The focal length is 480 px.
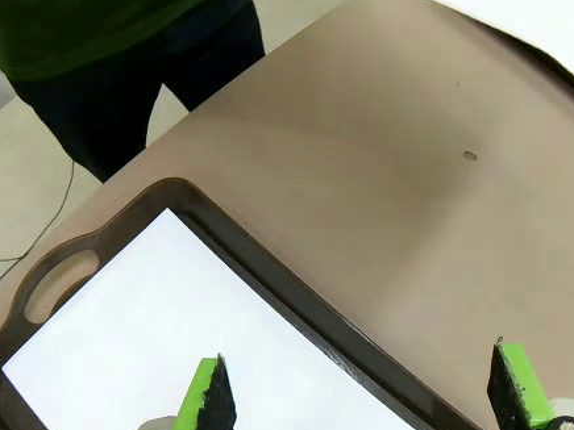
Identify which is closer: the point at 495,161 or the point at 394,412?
the point at 394,412

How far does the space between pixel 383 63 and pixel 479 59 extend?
0.441 ft

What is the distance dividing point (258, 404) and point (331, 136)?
0.265 meters

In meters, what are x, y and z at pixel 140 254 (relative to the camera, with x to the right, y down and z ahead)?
(-0.127, 0.034, 0.398)

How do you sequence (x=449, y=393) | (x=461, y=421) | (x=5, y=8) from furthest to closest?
(x=5, y=8) > (x=449, y=393) > (x=461, y=421)

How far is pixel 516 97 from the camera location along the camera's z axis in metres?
0.524

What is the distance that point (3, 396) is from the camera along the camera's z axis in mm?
335

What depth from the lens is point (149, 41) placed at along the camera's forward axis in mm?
585

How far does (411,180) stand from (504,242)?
0.377 feet

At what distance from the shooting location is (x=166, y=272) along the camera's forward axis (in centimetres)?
39.5

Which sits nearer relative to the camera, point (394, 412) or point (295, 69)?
point (394, 412)

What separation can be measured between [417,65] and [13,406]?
54.7cm

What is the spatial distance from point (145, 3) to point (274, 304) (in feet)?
1.229

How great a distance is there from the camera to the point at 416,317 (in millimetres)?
405

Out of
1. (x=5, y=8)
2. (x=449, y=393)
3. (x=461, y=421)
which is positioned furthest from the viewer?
(x=5, y=8)

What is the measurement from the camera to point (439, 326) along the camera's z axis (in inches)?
15.86

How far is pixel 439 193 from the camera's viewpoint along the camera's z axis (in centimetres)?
45.8

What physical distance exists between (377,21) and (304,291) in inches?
13.95

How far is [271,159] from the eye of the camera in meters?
0.456

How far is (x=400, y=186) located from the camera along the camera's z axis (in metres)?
0.457

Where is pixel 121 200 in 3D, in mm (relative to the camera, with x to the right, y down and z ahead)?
(-154, -13, 425)

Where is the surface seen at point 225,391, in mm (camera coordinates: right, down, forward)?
(-19, 52, 133)

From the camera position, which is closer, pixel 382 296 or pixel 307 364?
pixel 307 364
